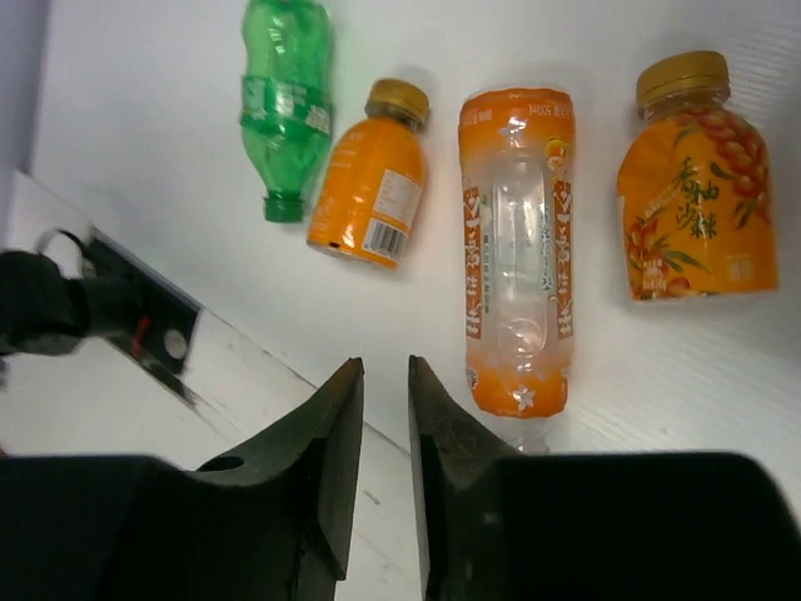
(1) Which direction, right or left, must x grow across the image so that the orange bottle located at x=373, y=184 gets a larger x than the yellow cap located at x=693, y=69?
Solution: left
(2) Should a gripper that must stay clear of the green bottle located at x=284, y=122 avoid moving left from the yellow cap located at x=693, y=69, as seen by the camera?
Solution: yes
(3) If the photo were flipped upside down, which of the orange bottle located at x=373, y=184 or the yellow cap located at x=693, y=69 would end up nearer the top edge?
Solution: the orange bottle
